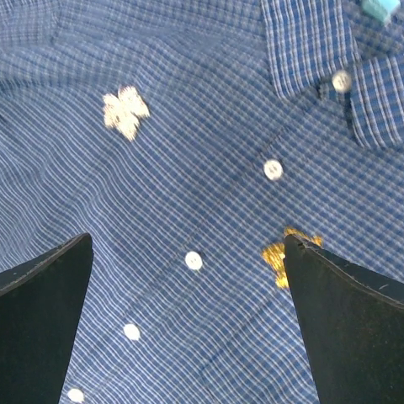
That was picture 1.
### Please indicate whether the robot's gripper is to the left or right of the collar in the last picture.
left

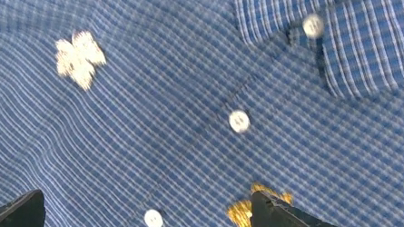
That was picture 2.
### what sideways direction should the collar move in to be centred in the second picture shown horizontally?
left

